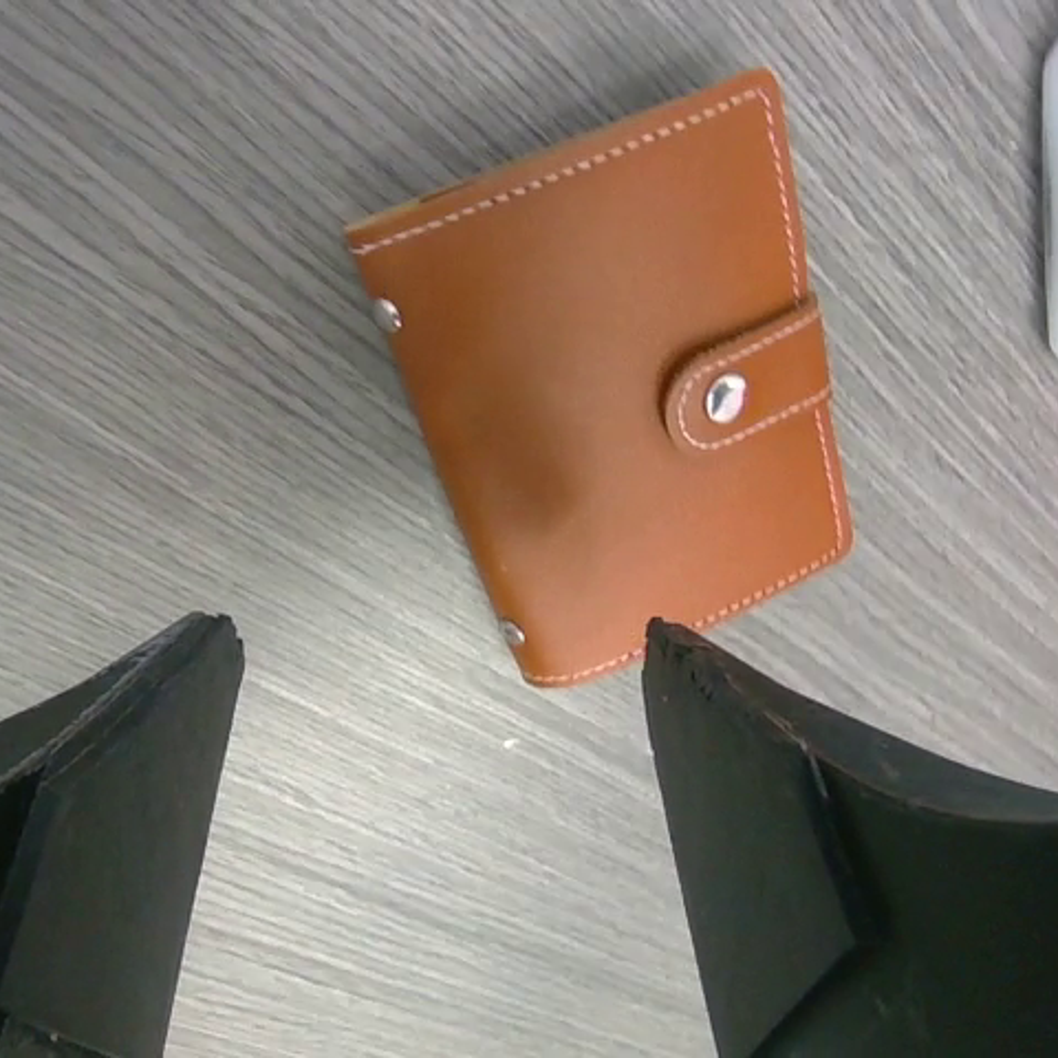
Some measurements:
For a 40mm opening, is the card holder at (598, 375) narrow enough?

No

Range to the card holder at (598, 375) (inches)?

Approximately 6.3in

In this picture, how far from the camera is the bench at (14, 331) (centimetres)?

Approximately 15.1cm

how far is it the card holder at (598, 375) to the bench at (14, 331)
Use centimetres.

Approximately 10.5cm

